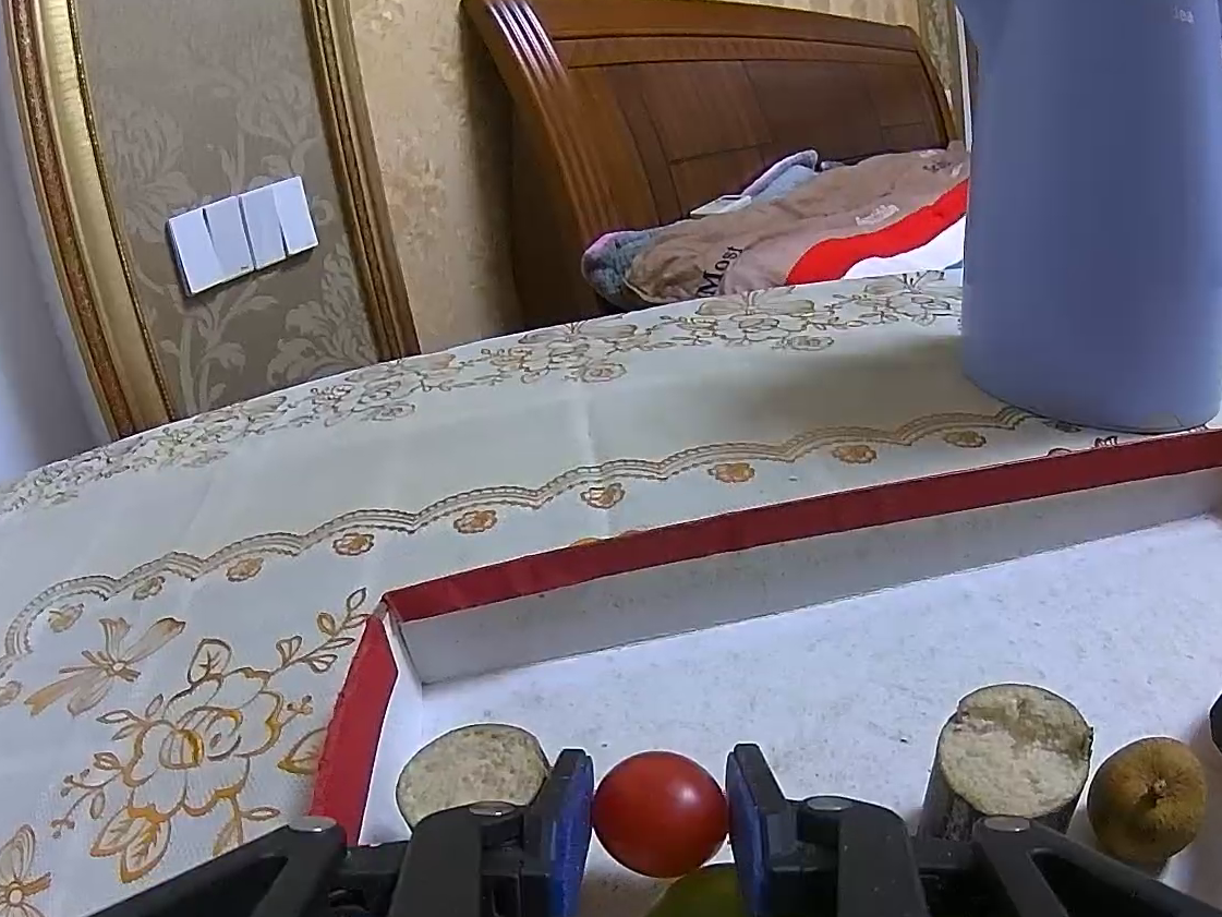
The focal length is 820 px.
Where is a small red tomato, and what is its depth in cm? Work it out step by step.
Position in the image: (661, 809)
Endpoints: (609, 855), (708, 773)
Apparent span = √((708 - 609)² + (855 - 773)²) = 129 px
Physical span ≈ 2.3 cm
Distance from the camera = focal length × physical span / apparent span = 820 × 2.3 / 129 = 14.6 cm
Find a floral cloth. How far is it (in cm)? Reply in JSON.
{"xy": [120, 698], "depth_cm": 25.3}
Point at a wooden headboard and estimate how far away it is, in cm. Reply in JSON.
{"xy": [698, 100], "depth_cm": 125.3}
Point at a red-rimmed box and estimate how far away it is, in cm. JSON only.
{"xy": [775, 513], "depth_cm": 23.5}
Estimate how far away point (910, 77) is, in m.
2.00
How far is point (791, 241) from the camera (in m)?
1.01
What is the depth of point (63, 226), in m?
0.58
